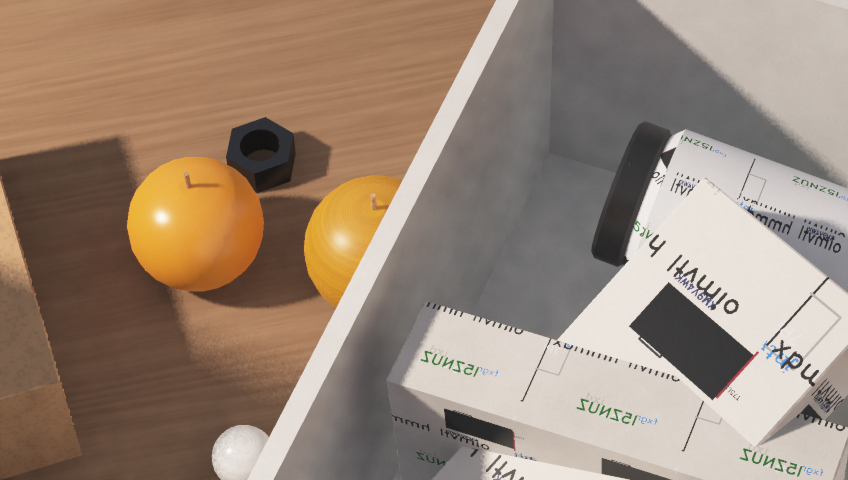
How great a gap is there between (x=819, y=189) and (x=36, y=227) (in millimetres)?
409

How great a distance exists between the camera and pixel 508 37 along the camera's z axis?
0.998 metres

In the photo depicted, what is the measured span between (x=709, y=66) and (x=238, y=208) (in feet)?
0.770

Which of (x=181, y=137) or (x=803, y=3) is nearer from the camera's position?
(x=803, y=3)

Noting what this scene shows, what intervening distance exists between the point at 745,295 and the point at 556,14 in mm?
225

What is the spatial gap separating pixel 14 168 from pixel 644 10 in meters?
0.345

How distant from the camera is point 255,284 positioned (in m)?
1.116

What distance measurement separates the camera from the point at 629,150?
0.966m

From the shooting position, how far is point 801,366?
0.877 metres

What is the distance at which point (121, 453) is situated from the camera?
1.062 m

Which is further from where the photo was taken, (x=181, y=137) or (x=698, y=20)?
(x=181, y=137)

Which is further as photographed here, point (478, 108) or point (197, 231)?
point (197, 231)

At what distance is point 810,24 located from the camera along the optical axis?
1003 millimetres

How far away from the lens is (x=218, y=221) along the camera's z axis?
1071mm

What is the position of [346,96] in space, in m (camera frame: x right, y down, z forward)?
(-0.041, -0.076, 1.185)

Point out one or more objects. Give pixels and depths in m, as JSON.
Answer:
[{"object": "ball", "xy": [238, 452], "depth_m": 1.027}]

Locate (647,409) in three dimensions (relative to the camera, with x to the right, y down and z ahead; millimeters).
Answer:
(89, 67, 887)

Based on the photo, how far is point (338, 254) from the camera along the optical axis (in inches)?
41.61
